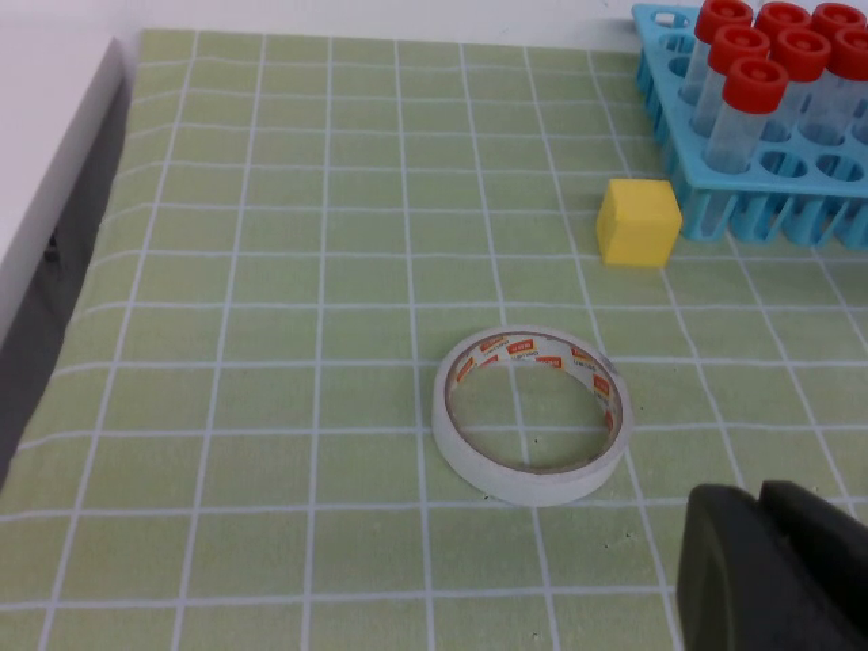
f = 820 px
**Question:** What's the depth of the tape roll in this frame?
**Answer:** ~366 millimetres

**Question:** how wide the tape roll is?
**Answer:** ~94 millimetres

